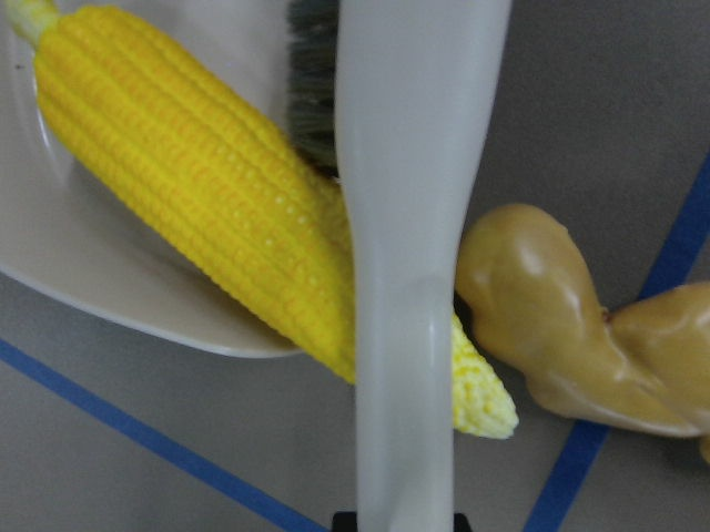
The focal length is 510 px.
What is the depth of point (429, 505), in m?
0.110
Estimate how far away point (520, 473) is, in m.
0.178
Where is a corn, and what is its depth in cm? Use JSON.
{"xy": [203, 166], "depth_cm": 14.9}
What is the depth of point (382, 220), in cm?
10.8
